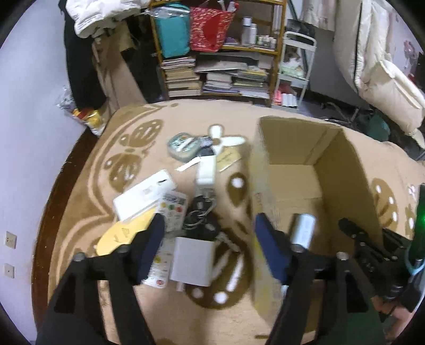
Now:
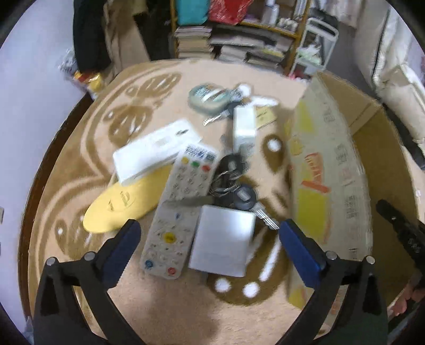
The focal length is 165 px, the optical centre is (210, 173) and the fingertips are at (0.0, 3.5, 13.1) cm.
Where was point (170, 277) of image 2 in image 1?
[159, 286]
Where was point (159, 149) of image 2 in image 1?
[146, 196]
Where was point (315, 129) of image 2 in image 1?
[257, 173]
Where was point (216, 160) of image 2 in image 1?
[186, 203]
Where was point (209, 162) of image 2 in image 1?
[180, 205]
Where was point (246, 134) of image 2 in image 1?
[206, 182]
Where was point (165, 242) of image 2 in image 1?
[153, 262]
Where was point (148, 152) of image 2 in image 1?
[138, 199]
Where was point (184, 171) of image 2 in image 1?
[163, 213]
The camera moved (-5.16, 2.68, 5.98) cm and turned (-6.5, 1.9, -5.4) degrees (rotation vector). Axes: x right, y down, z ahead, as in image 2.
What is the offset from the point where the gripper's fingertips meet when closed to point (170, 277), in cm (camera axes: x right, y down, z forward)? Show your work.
In image 1: (159, 286)
Lens distortion: too large to triangulate
Estimated depth ≈ 13.7 cm
Right of the camera ≈ -4.0 cm
Down from the camera ≈ 10.4 cm
Offset = (right, down, depth) - fingertips = (-4.0, 10.4, 13.7) - (0.0, 3.5, 13.1) = (-4.0, 6.9, 0.6) cm
Between the fingers? no
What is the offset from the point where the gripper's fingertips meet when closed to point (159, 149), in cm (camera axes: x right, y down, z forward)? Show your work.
In image 1: (146, 196)
Lens distortion: too large to triangulate
Estimated depth ≈ 18.4 cm
Right of the camera ≈ -6.0 cm
Down from the camera ≈ -2.8 cm
Offset = (right, down, depth) - fingertips = (-6.0, -2.8, 18.4) - (0.0, 3.5, 13.1) = (-6.0, -6.3, 5.3) cm
Between the fingers? no
